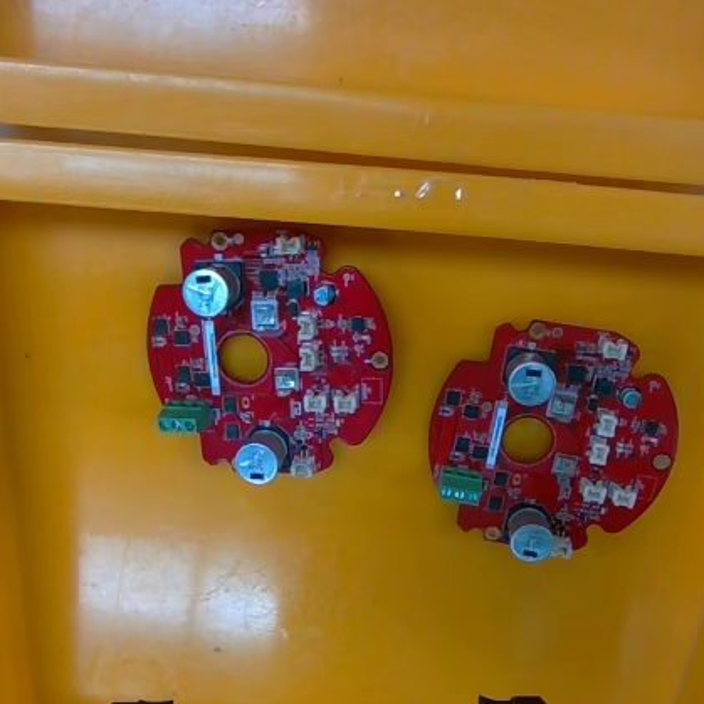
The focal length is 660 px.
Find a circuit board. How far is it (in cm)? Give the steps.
Pixel: (609, 446)
Edge pixels: (445, 383), (659, 493)
Size in the image = sqrt((659 - 445)^2 + (493 - 383)^2) = 241 px
Real size: about 9.2 cm
Depth = focal length * real size / size in the image = 660 * 9.2 / 241 = 25.2 cm
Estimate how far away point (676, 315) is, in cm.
24.3
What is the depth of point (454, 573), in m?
0.283
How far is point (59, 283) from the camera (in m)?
0.242
